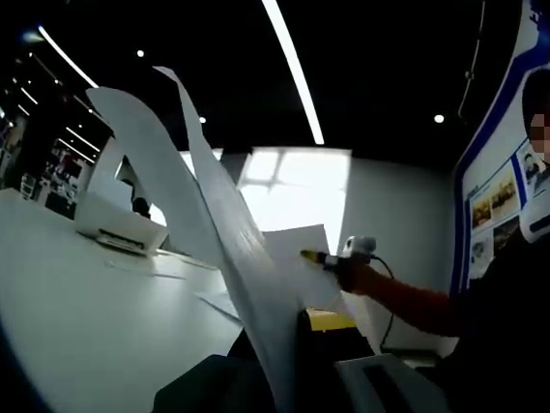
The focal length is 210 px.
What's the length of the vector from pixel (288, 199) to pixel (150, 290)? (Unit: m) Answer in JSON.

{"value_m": 2.597}

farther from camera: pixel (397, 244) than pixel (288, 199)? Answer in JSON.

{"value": false}

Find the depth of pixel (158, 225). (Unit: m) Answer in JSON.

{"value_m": 0.754}

